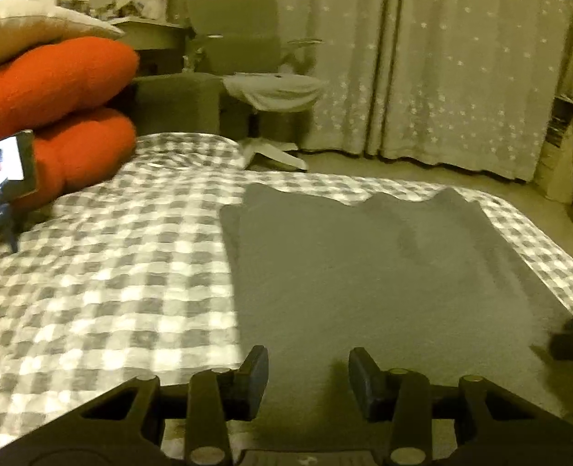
Query: point (60, 103) or point (542, 51) nearer to camera
Reply in plain English.
Result: Checking point (60, 103) against point (542, 51), the one with less depth is point (60, 103).
Query: closest to cam between point (388, 114) and point (307, 434)? Reply in plain English.
Result: Of point (388, 114) and point (307, 434), the lower depth value goes to point (307, 434).
Query: Is point (513, 79) out past 1 metre from the camera? (Y/N)
Result: Y
Query: What's the camera's distance to point (417, 414)? Reply in plain English.
Result: In camera coordinates, point (417, 414) has a depth of 0.07 metres.
Query: how far away is point (224, 45) from the camera in this shot
Reply in plain English.
Result: The camera is separated from point (224, 45) by 1.38 metres.
Query: How far apart, point to point, are point (307, 434) and point (60, 103)? Reply in plain English.
Result: The distance of point (307, 434) from point (60, 103) is about 0.49 metres.
